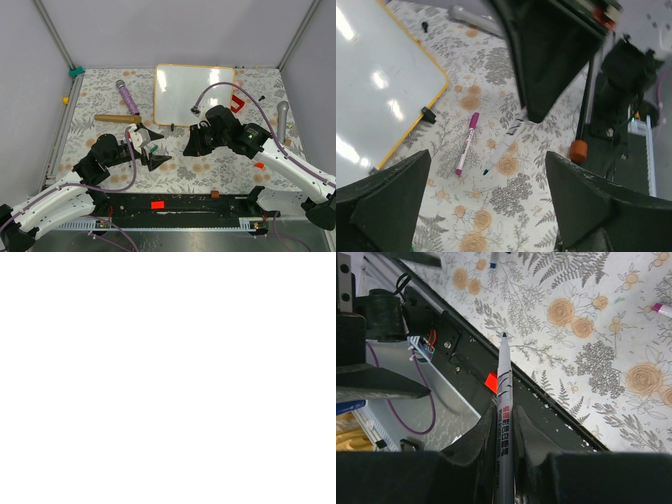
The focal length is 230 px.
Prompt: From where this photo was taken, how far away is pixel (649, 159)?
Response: 43.2 cm

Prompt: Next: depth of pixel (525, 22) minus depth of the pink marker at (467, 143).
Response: -27.1 cm

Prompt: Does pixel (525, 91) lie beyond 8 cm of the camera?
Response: yes

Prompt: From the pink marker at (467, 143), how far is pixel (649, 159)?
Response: 34.1 cm

